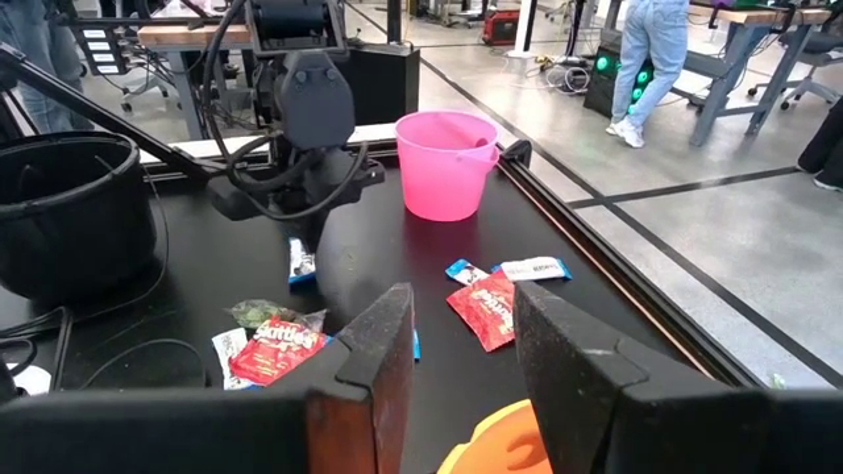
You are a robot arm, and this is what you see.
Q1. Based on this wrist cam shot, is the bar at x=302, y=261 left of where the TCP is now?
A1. yes

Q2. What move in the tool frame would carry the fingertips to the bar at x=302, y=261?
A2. Move 153 mm to the left, 156 mm down and 371 mm forward.

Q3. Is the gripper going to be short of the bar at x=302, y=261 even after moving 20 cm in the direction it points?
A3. yes

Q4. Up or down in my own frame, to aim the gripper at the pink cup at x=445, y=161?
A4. Shift down.

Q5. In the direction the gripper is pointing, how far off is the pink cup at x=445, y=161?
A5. The pink cup at x=445, y=161 is 443 mm ahead.

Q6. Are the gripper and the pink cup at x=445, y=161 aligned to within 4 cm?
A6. no

